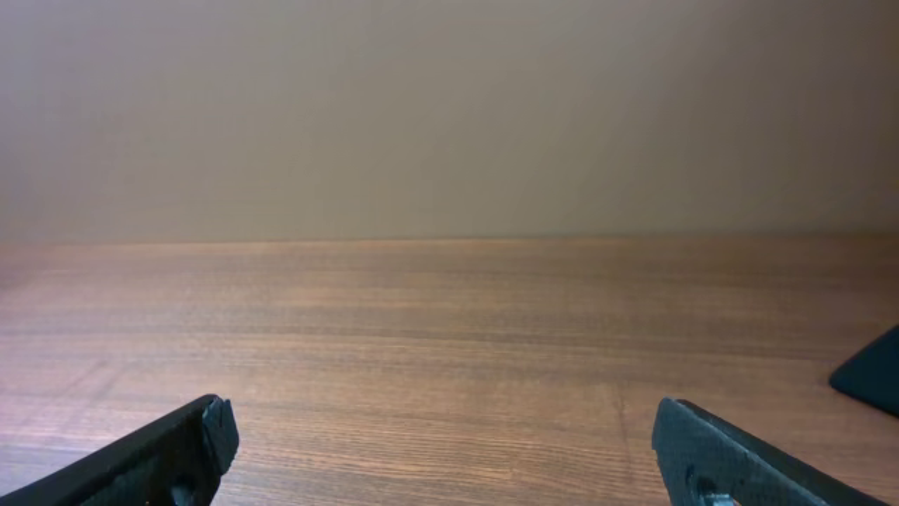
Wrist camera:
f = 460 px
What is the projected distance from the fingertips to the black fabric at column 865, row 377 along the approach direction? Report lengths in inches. Around 7.9 inches to go.
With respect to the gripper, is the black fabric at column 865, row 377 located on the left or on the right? Right for the black fabric at column 865, row 377.
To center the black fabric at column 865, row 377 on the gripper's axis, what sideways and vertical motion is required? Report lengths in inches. It's 12.4 inches to the right and 6.1 inches down.
